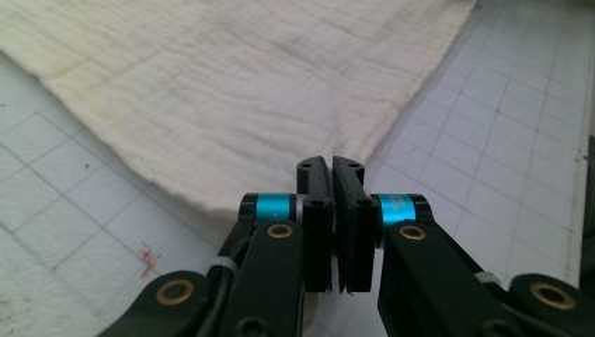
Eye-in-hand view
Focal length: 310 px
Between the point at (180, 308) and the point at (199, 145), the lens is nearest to the point at (180, 308).
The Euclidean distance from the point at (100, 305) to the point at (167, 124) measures 3 inches.
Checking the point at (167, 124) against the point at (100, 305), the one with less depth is the point at (100, 305).
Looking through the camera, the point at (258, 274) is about 2 inches away.
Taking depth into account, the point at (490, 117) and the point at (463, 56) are 2 inches apart.
